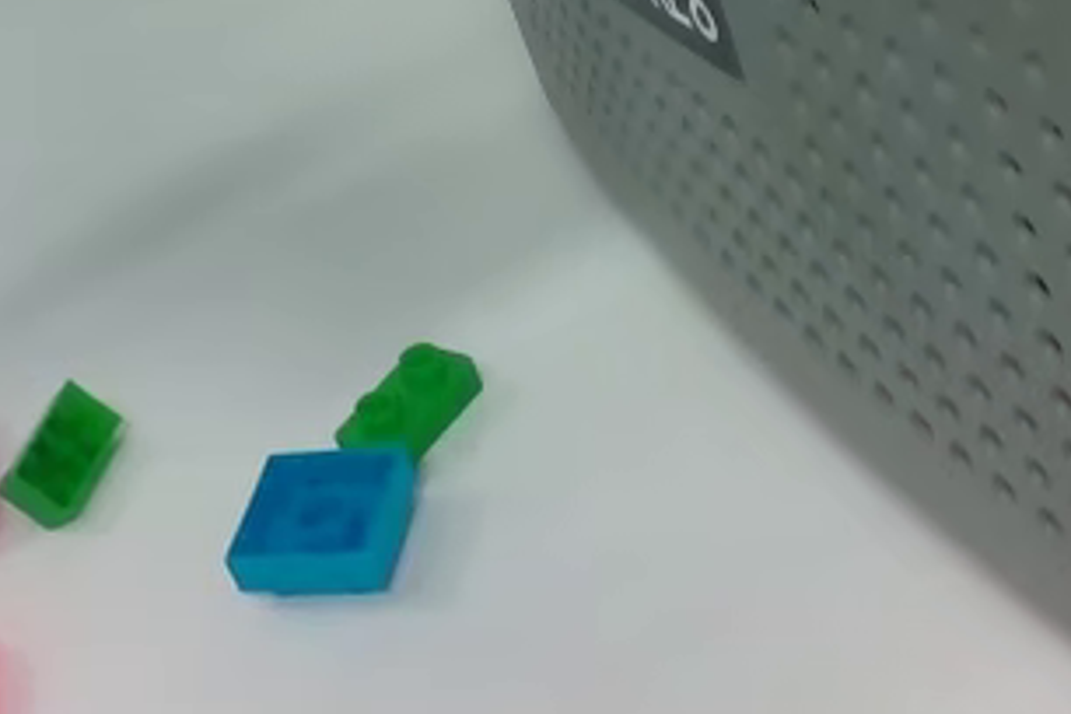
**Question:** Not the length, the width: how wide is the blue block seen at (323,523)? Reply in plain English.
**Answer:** It's about 3.4 cm across.

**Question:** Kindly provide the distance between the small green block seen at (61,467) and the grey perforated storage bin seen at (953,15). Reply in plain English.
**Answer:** It comes to 26.4 cm.

